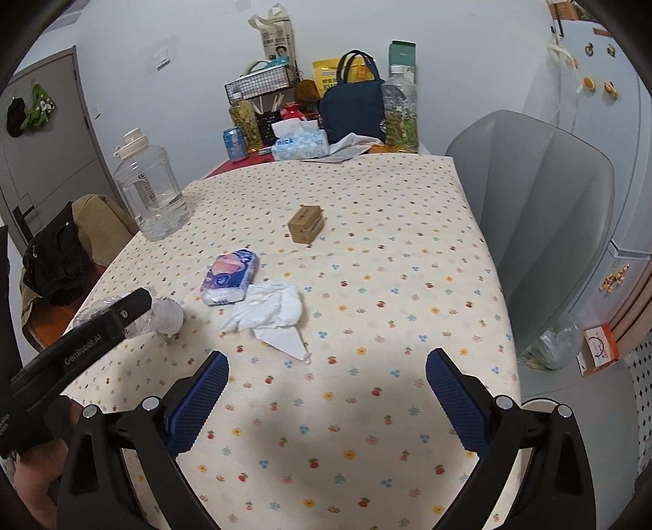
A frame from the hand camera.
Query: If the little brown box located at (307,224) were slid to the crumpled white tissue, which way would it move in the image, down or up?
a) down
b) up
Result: a)
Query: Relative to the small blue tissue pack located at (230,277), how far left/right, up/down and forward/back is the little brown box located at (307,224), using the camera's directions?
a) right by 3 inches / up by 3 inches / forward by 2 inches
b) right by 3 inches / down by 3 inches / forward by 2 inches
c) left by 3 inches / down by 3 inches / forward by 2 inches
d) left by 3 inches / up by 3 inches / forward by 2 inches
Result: a)
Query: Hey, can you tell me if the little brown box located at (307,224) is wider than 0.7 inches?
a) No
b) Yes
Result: b)
